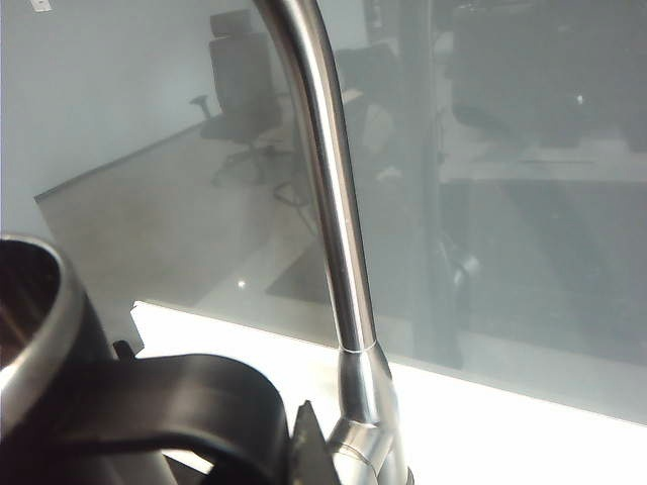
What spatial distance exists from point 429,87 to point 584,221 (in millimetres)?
115

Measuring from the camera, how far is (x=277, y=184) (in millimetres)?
346

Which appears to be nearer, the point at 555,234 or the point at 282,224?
the point at 555,234

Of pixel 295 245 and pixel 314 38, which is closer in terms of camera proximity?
pixel 314 38

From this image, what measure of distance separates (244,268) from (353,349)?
0.16 metres

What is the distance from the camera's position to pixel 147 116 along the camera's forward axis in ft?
1.24

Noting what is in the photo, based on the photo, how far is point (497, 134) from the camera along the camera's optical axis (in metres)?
0.26

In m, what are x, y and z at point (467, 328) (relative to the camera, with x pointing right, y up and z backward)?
(0.099, -0.063, -0.331)

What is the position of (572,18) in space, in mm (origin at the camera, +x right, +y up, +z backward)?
(114, 104, -215)

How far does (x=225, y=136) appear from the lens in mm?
349

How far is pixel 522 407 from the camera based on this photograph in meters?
0.33

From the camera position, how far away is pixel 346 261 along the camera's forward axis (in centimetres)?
26.3

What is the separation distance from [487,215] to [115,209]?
1.166ft

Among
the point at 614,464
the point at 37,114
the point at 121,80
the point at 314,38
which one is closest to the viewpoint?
the point at 314,38

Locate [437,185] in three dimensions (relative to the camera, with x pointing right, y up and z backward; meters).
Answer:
(0.068, 0.035, -0.287)

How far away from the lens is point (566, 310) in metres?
0.29

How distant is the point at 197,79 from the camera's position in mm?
336

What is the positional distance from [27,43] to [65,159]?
0.11 metres

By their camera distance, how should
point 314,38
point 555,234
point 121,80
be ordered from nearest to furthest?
1. point 314,38
2. point 555,234
3. point 121,80

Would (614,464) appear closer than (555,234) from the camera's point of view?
No

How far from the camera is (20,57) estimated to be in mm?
422

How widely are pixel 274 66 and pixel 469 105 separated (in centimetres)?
12.9

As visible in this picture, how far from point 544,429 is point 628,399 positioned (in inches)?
2.29
